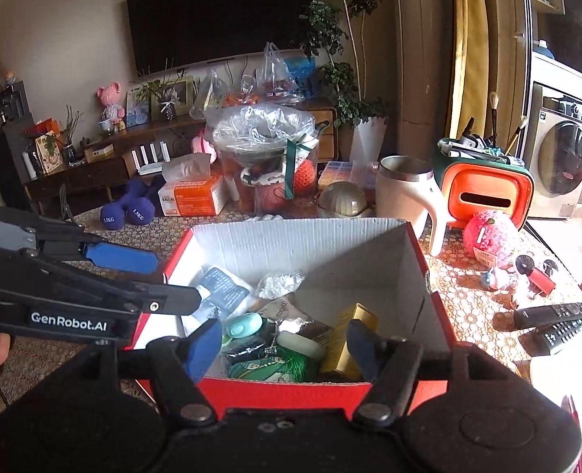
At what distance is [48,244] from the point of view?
0.147 m

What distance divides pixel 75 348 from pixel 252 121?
47.7 cm

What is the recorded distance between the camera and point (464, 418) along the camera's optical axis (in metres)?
0.047

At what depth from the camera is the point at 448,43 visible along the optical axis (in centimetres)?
116.2

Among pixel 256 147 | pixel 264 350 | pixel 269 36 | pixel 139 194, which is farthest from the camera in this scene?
pixel 269 36

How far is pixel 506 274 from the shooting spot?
0.361 m

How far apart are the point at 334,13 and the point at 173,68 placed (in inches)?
41.43

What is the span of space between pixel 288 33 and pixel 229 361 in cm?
181.8

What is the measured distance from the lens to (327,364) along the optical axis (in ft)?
0.878

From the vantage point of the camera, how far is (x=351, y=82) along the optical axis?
1601 millimetres

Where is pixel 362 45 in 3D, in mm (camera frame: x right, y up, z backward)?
(413, 1104, -1469)

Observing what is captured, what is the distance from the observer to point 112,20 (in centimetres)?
146.7

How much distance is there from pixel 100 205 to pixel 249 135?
1.930 meters

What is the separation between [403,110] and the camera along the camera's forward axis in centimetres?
155.6

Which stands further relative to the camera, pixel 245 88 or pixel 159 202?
pixel 245 88

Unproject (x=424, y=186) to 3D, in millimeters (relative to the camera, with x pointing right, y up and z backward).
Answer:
(193, 74, -407)

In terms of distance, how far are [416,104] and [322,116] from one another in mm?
538

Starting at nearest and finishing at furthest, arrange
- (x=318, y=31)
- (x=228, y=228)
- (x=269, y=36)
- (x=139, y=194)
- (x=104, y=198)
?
1. (x=228, y=228)
2. (x=139, y=194)
3. (x=318, y=31)
4. (x=269, y=36)
5. (x=104, y=198)

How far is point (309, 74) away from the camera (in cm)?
171.8

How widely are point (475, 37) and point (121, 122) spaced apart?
7.362ft

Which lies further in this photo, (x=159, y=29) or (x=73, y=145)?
(x=73, y=145)

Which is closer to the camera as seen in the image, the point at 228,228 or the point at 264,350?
the point at 264,350

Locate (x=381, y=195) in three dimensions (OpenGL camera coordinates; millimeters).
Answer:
(141, 65, -458)
